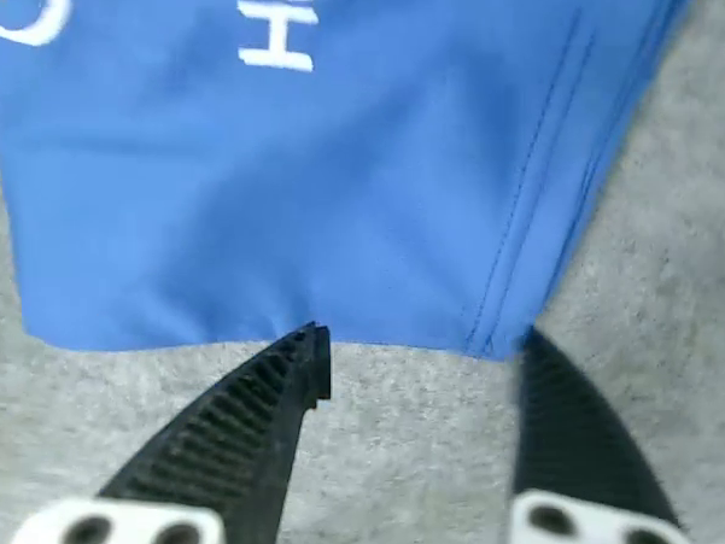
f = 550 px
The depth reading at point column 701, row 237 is 18.2 centimetres.
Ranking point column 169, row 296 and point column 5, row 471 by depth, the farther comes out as point column 5, row 471.
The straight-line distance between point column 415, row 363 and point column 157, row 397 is 11.1 centimetres.
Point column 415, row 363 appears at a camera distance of 21.8 centimetres.
